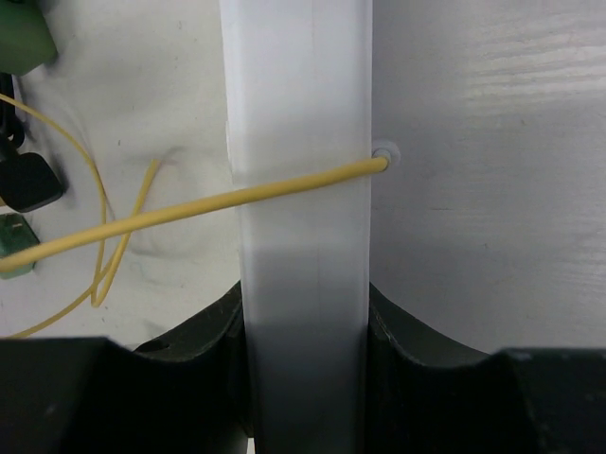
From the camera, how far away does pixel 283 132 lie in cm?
7.6

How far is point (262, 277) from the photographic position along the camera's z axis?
8.4 cm

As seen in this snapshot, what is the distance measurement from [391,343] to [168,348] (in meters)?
0.04

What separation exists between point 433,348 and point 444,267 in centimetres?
7.4

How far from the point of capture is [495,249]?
0.422ft

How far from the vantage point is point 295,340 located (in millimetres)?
86

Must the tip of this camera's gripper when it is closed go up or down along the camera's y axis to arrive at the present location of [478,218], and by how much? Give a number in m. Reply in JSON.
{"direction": "up", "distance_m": 0.023}

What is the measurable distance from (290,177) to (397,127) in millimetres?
74

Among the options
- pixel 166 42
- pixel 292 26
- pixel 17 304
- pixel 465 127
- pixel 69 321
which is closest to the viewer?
pixel 292 26

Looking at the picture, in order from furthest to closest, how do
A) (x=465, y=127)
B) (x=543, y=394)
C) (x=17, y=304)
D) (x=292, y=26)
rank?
(x=17, y=304) > (x=465, y=127) > (x=292, y=26) > (x=543, y=394)

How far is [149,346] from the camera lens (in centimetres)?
7.2

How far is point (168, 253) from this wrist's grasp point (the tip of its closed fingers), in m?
0.12

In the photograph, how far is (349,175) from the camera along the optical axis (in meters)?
0.08

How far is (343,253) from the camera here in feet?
0.27

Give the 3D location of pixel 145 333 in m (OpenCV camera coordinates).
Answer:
(-0.118, 0.072, 0.265)

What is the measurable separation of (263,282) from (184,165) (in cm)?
14.0

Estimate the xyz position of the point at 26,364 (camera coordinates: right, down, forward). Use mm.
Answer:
(-25, 12, 33)

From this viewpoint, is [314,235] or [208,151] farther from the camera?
[208,151]

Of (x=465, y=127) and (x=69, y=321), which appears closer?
(x=465, y=127)

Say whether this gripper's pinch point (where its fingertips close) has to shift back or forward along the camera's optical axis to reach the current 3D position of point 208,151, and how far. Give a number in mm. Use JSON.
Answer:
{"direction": "forward", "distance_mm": 40}

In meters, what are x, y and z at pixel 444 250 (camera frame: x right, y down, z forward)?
(0.050, 0.006, 0.138)

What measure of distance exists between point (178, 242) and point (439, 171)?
0.15 metres

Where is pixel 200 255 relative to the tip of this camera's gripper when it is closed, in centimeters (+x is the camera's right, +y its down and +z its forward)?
(-6.1, -0.5, 6.3)

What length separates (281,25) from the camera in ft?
0.23

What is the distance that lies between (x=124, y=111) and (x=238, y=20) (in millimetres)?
177

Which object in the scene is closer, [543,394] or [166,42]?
[543,394]

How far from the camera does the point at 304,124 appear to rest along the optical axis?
0.07m
